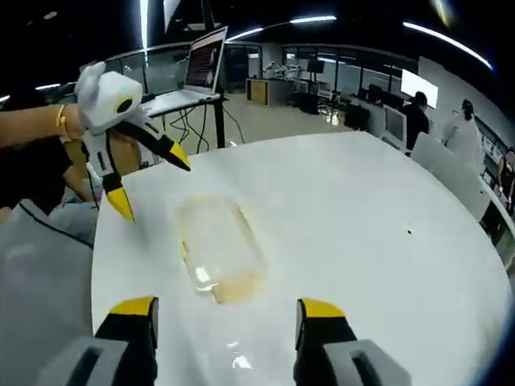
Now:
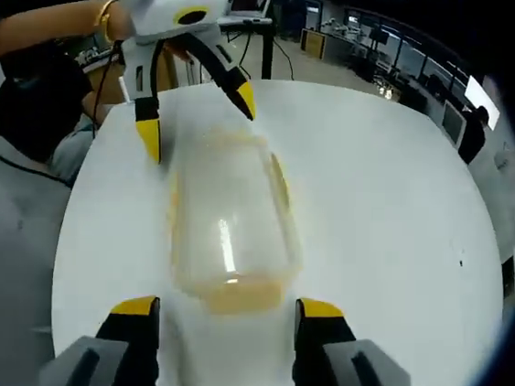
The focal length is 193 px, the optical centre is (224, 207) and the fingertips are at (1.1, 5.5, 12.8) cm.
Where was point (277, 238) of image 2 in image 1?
[251, 256]
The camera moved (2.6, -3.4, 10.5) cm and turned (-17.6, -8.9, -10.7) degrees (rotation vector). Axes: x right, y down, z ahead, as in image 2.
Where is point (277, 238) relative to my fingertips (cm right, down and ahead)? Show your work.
Same point in image 1: (251, 256)
Lens distortion: small
With the camera's turn undone = (251, 256) rotated by (17.6, 8.9, 10.7) degrees = (277, 203)
Disparity in y = 203 - 238 = -35 px
Pixels from centre = 203 - 207 = -4 px
Depth = (focal length × move down - pixels from centre × move ahead) / disparity = (193 × (-3.4) - (-4) × 10.5) / (-35) = (-656.2 - (-42)) / (-35) = -614.2 / (-35) = 17.5 cm
Right of the camera = (x - centre x) × depth / focal length = (277 - 224) × 17.5 / 193 = 4.8 cm
Down from the camera = (y - centre y) × depth / focal length = (238 - 207) × 17.5 / 193 = 2.8 cm
From the fingertips = (right, down, depth) - fingertips = (4.8, 2.8, 17.5) - (1.1, 5.5, 12.8) = (3.7, -2.7, 4.7) cm
Would closing now pinch that exact spot? no
